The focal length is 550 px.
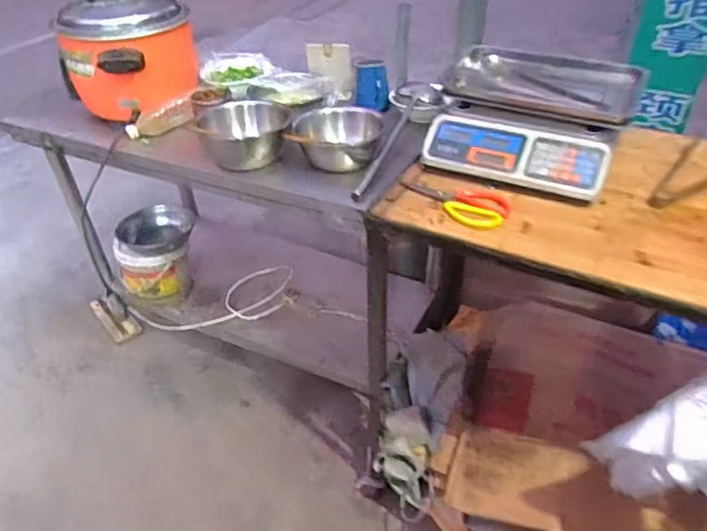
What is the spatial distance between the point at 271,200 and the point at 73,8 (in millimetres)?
682

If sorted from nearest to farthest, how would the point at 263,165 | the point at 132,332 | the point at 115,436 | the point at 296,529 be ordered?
1. the point at 263,165
2. the point at 296,529
3. the point at 115,436
4. the point at 132,332

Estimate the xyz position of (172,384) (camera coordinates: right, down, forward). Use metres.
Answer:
(-0.565, 0.370, 1.714)

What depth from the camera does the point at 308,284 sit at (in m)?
1.84

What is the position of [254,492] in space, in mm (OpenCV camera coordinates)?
(-259, 591, 1434)

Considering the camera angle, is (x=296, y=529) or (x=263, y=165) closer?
(x=263, y=165)

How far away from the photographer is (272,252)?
195.0 centimetres

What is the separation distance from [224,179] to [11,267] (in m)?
1.46

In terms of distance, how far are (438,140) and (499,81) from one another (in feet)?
0.54

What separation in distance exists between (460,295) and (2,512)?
1.34m

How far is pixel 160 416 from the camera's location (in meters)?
1.62

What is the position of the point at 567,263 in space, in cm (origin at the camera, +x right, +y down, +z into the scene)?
(31.2, -0.3, 79.9)

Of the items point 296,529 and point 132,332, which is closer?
point 296,529

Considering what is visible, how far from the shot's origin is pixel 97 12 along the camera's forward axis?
1.28 m

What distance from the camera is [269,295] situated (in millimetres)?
1718

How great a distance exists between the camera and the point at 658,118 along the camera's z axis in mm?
1408

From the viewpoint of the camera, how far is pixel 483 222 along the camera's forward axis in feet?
2.86

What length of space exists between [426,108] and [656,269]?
2.245 feet

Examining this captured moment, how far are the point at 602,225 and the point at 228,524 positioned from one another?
112.9 centimetres

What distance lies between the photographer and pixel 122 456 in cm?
150.5

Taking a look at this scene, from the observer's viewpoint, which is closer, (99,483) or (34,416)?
(99,483)

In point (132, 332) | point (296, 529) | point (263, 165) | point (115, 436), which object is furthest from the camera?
point (132, 332)

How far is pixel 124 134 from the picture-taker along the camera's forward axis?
1.30 meters
